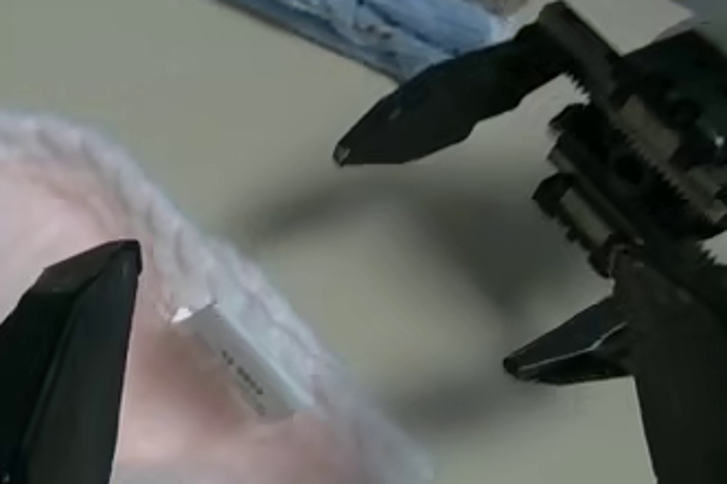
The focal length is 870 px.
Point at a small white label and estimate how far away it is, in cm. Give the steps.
Position in the image: (266, 388)
Opposite edges: (190, 312), (292, 414)
Span in pixels = sqrt((292 - 190)^2 + (414 - 312)^2) = 144 px
Real span ≈ 2.7 cm
Distance from the camera = focal length * real span / span in pixels = 870 * 2.7 / 144 = 16.3 cm
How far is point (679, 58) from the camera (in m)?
0.230
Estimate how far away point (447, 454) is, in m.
0.249
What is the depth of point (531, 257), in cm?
33.7
